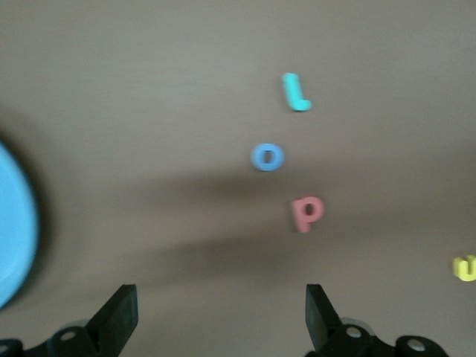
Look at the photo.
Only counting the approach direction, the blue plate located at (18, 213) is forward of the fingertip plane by 73 mm.
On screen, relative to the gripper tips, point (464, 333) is lower.
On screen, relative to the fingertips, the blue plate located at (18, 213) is higher.
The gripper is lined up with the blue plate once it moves 172 mm left and 30 mm up.
